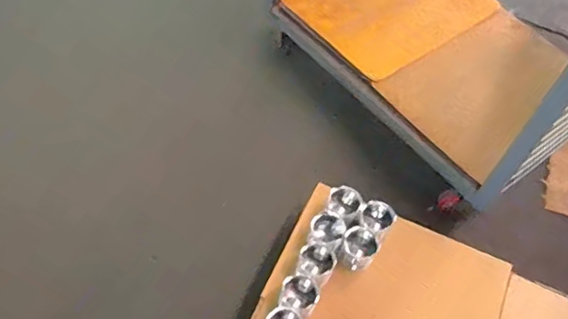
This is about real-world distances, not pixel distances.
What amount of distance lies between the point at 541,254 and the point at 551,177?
0.271 metres

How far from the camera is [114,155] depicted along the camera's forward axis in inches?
96.65

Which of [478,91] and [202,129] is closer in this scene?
[478,91]

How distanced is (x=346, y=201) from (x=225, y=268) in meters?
1.005

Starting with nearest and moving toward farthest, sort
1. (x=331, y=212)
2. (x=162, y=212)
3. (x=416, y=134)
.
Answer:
(x=331, y=212), (x=416, y=134), (x=162, y=212)

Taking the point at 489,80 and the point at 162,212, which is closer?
the point at 489,80

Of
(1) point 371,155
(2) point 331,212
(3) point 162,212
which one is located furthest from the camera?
(3) point 162,212

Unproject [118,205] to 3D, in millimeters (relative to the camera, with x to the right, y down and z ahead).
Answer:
(-699, 193, 2178)

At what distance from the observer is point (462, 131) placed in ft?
5.463

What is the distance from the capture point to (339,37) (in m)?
1.983

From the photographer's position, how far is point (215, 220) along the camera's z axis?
2334mm

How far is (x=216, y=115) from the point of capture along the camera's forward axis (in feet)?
7.708

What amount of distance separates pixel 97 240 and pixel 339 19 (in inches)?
52.06

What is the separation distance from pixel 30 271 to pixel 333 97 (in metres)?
1.409

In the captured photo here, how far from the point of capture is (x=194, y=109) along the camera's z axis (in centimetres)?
235.7

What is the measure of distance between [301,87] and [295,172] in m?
0.371

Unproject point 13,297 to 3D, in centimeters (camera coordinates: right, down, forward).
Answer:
(-107.4, 54.6, 202.8)

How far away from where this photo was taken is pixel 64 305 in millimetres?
2028

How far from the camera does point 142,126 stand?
2439 millimetres

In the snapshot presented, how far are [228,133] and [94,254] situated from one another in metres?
0.772

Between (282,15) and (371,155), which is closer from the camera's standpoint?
(282,15)

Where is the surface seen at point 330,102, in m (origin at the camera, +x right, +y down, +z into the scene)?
(0.196, -0.239, 2.197)

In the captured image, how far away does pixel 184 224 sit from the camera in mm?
2313
